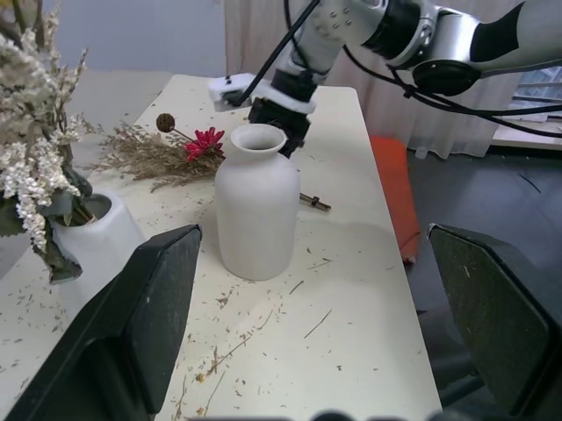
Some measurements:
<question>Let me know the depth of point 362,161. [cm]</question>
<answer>50.9cm</answer>
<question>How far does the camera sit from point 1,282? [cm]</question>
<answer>31.5cm</answer>
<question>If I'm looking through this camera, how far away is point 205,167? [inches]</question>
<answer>17.3in</answer>
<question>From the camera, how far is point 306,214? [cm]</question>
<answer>41.2cm</answer>
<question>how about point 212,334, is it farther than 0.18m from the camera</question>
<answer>Yes</answer>
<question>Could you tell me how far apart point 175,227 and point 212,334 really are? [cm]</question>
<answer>14.1cm</answer>
